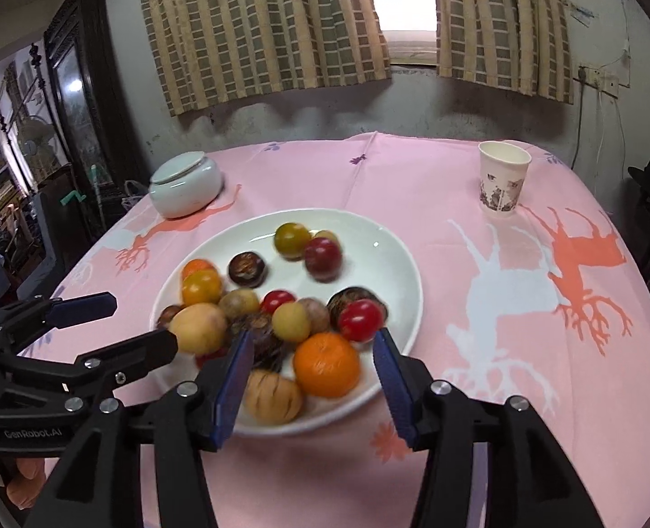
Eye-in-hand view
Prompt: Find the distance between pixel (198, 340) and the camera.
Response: 0.174 m from the camera.

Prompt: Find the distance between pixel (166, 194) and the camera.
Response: 0.400 m from the camera.

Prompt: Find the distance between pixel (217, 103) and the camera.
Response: 0.898 m from the camera.

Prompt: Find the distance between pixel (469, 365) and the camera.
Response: 0.191 m from the camera.

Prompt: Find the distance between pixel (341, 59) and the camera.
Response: 0.678 m from the camera.

